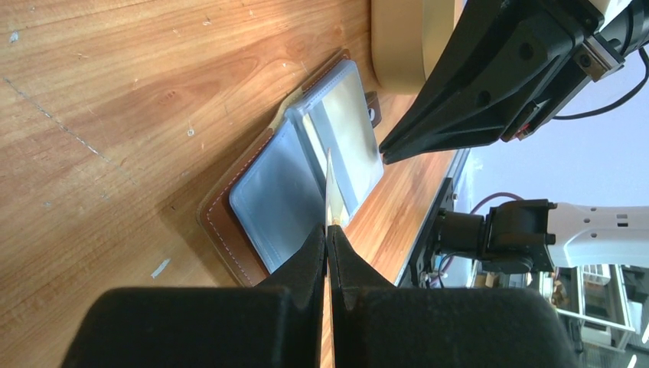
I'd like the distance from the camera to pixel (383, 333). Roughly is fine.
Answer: 3 cm
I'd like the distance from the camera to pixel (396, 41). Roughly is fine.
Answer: 24 cm
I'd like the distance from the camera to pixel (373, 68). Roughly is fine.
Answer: 26 cm
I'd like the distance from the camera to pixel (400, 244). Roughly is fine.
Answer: 37 cm
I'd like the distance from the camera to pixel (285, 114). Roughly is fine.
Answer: 17 cm
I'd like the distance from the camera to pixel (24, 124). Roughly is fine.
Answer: 9 cm
